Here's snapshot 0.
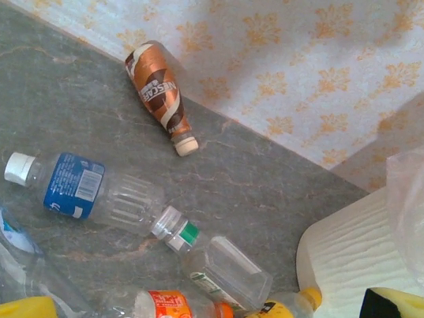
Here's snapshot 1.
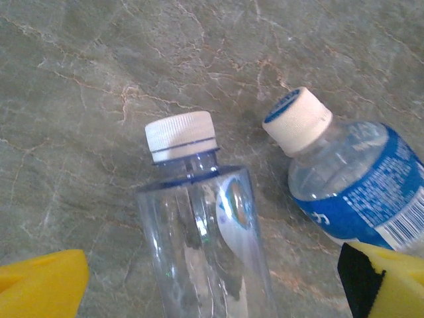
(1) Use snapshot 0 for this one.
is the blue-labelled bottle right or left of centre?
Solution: left
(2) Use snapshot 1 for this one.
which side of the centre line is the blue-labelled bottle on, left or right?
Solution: right
